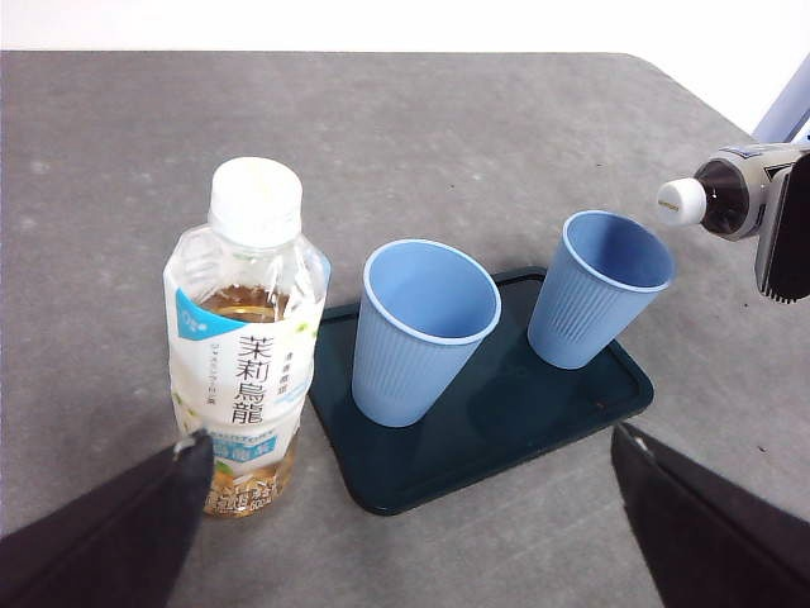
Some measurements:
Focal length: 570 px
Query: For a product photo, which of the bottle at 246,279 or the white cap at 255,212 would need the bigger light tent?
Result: the bottle
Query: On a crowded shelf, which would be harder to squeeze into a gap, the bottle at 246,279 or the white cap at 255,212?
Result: the bottle
